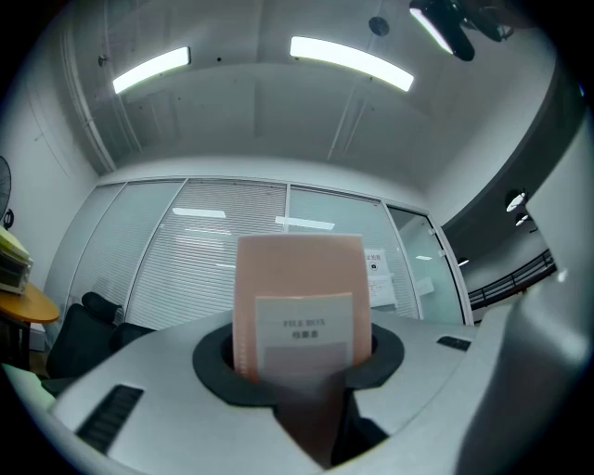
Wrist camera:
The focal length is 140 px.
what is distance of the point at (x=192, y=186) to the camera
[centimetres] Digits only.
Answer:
117
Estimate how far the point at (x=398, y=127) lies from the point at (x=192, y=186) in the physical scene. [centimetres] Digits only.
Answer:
295
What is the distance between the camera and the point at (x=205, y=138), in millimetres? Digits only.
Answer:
1679
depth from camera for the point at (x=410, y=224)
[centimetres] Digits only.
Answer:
148
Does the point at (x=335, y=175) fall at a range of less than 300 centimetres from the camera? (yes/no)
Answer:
Yes
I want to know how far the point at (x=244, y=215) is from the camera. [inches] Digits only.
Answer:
42
